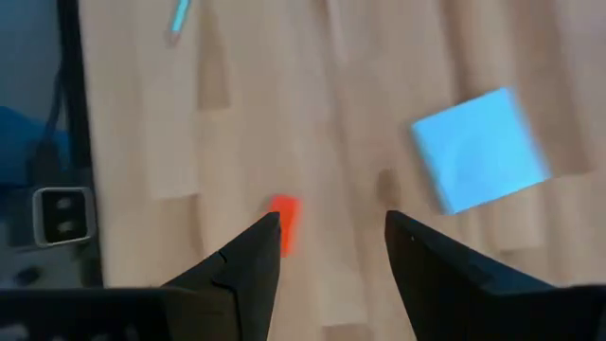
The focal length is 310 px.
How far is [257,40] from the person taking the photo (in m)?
0.267

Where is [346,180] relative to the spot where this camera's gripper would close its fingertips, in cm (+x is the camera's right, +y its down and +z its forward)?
(2.0, -1.2, 14.2)

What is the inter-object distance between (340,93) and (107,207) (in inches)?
9.14

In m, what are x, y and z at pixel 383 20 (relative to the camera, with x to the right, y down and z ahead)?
(0.062, -0.125, 0.252)

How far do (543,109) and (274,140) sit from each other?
0.211m

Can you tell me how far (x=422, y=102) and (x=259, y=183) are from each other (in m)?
0.148

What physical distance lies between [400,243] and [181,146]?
231 millimetres

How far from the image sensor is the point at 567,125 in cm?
23.0

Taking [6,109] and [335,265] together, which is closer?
[335,265]

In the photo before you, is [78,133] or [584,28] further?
[78,133]

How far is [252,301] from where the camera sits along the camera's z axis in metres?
0.068

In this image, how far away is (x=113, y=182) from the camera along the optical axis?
0.913 ft

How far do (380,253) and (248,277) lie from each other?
0.647 feet

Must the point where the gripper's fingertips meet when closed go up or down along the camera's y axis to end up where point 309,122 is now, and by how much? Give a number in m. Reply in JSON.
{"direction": "up", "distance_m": 0.059}

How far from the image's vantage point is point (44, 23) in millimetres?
292

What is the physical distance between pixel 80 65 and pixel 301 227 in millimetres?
259

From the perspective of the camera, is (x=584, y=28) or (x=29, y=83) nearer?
(x=584, y=28)

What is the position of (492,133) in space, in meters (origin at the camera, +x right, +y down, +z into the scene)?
(0.141, -0.030, 0.233)

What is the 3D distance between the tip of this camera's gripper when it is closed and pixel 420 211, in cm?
15.5

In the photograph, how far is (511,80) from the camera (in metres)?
0.236

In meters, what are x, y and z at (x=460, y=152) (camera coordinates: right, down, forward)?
(0.118, -0.015, 0.237)

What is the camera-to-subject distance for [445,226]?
0.785 feet

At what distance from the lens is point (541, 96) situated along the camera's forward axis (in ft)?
0.766

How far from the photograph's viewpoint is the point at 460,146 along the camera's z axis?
23.7 centimetres

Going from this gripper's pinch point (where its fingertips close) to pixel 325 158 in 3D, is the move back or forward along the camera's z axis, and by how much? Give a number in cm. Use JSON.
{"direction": "forward", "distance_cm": 14.5}
